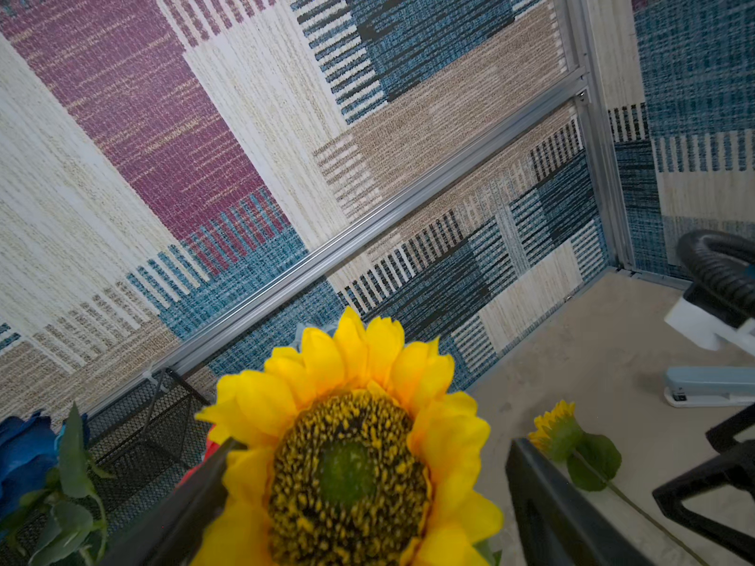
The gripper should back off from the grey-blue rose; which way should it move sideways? right
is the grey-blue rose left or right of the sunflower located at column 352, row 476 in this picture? left
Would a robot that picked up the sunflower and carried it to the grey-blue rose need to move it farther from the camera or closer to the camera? farther
